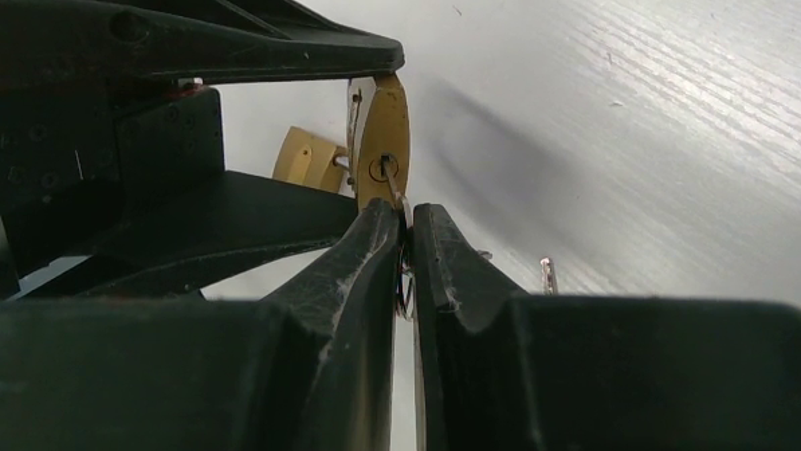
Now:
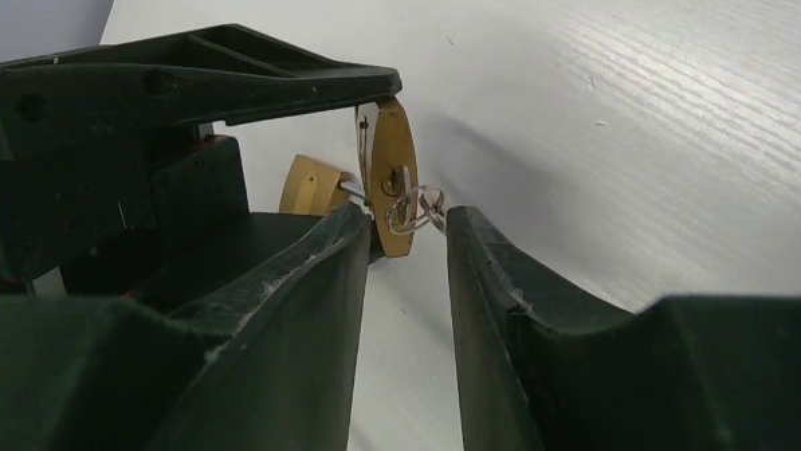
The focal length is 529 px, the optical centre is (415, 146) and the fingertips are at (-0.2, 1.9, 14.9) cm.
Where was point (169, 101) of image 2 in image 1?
[139, 50]
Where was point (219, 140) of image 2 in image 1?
[199, 90]
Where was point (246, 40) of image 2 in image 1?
out of view
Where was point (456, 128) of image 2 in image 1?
[460, 100]
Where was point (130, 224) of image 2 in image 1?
[90, 175]
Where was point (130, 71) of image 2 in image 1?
[96, 11]
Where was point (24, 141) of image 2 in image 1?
out of view
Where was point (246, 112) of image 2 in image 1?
[227, 71]
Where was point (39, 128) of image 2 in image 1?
out of view
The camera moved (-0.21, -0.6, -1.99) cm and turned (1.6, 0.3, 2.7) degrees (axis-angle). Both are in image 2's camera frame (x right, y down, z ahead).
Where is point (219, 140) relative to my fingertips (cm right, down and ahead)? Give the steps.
Same point in image 1: (199, 90)
Lens distortion: small
With the camera's turn undone = (199, 90) rotated by (-1.6, -0.3, -2.7) degrees = (194, 115)
Shift in x = 194 - 219 = -25 px
Pixels from centre = 194 - 415 = -221 px
Depth = (focal length * move right - pixels from centre * move ahead) / shift = (529 * (-0.21) - (-221) * (-1.99)) / (-25) = (-111.09 - 439.79) / (-25) = -550.88 / (-25) = 22.0 cm
Right of the camera = (x - centre x) * depth / focal length = (219 - 415) * 22.0 / 529 = -8.2 cm
Down from the camera = (y - centre y) * depth / focal length = (140 - 146) * 22.0 / 529 = -0.2 cm
Offset = (right, down, depth) - fingertips = (-8.2, -0.2, 22.0) - (-0.2, 1.9, 14.9) = (-8.0, -2.1, 7.1) cm
Between the fingers? no
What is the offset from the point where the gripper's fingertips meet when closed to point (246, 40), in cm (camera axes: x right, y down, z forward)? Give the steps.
Same point in image 1: out of view, so can't triangulate
Depth ≈ 20.8 cm
Right of the camera = (x - centre x) * depth / focal length = (246 - 415) * 20.8 / 529 = -6.6 cm
Down from the camera = (y - centre y) * depth / focal length = (40 - 146) * 20.8 / 529 = -4.2 cm
Offset = (right, down, depth) - fingertips = (-6.6, -4.2, 20.8) - (-0.2, 1.9, 14.9) = (-6.4, -6.1, 5.9) cm
Between the fingers? no
